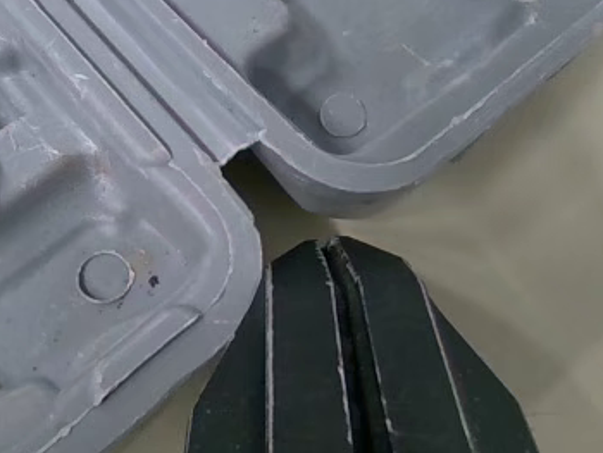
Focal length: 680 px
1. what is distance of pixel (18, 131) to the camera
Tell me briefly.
Around 0.098 metres.
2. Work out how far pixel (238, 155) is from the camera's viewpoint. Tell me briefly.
Depth: 0.100 metres.
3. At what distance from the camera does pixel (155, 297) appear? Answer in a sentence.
Its depth is about 0.095 metres.
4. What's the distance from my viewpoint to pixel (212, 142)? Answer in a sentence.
It's 0.093 metres away.
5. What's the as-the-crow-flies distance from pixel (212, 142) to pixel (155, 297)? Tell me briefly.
Estimated: 0.023 metres.
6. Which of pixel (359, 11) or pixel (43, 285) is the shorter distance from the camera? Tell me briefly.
Pixel (43, 285), it seems.
